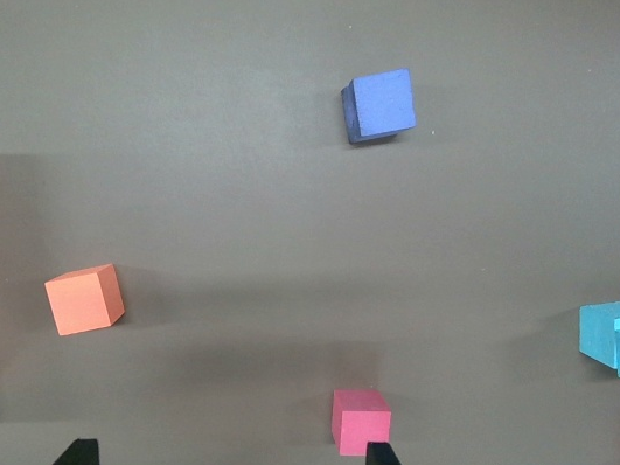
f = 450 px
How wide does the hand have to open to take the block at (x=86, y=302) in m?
0.077 m
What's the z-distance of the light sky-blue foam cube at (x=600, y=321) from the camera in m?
0.548 m
